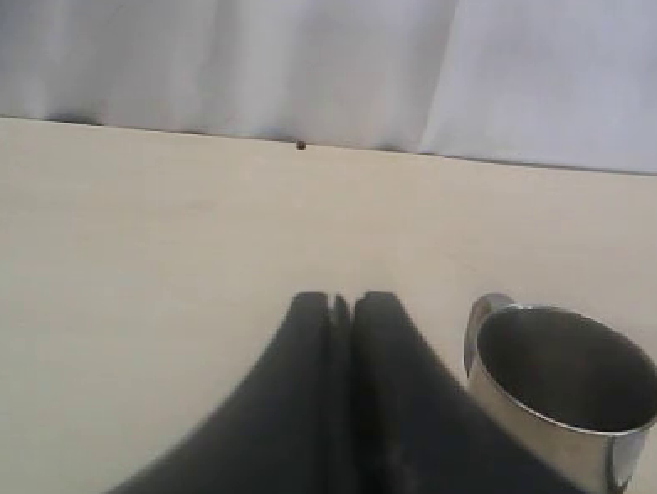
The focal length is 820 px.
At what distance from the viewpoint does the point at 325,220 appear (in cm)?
60.1

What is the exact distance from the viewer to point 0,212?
1.811 ft

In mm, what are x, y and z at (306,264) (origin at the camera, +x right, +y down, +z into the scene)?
(-14, 11, 547)

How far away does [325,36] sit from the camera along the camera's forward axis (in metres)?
0.65

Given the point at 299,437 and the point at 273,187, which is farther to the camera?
the point at 273,187

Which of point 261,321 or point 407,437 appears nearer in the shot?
point 407,437

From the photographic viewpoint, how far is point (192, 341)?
0.46m

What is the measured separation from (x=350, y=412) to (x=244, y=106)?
0.59m

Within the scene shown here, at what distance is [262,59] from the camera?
2.168 feet

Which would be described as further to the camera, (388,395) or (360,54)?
(360,54)

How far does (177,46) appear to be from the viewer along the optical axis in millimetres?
648

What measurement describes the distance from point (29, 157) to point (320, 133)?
0.23m

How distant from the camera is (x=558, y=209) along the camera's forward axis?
2.194 feet

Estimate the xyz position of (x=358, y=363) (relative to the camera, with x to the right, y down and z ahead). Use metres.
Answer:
(0.004, 0.014, 0.100)

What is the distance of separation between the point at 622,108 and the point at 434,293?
11.86 inches

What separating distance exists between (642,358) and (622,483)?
0.05 m

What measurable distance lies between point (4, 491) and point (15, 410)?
4.8cm

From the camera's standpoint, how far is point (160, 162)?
2.127ft

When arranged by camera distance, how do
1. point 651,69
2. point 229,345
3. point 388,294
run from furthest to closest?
point 651,69 > point 388,294 > point 229,345

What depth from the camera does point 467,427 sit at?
0.08 meters

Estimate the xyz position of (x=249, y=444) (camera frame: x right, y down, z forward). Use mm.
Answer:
(-7, 18, 78)

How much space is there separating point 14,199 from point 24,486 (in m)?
0.26

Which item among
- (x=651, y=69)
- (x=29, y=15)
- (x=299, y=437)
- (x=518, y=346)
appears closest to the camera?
(x=299, y=437)
